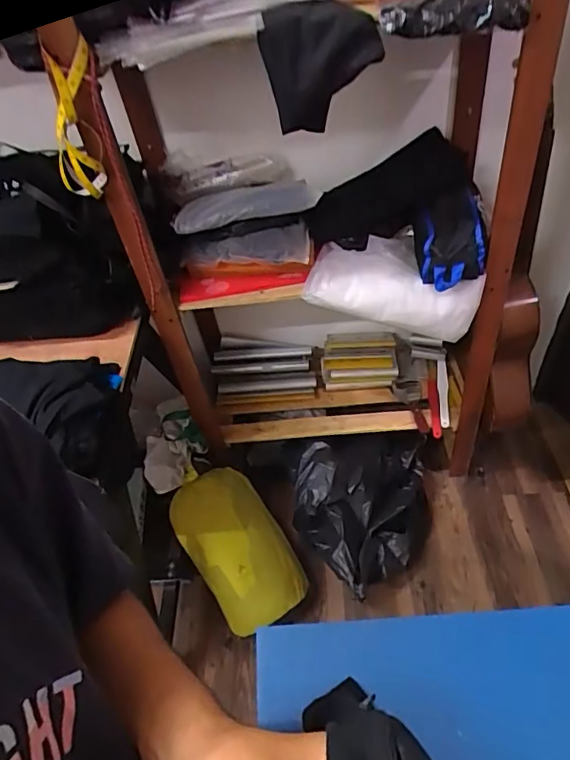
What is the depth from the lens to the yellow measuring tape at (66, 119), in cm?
85.5
